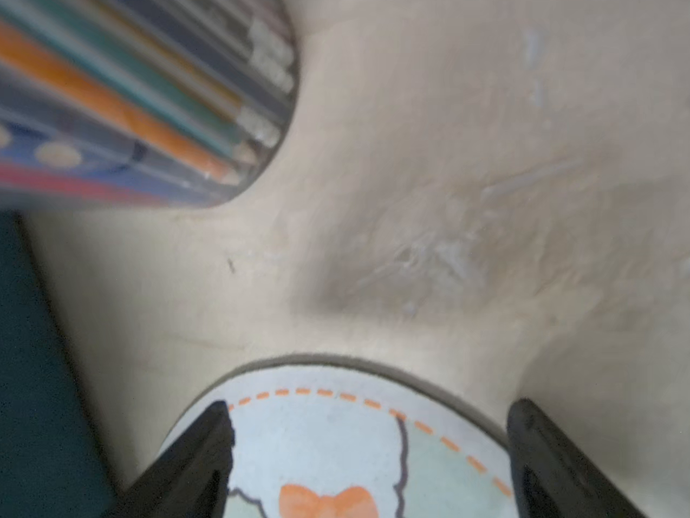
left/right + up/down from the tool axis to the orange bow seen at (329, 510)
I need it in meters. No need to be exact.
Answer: Left 0.01 meters, then down 0.04 meters.
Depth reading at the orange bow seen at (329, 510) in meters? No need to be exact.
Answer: Approx. 0.11 meters.
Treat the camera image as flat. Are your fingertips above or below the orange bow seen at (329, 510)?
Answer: Above.
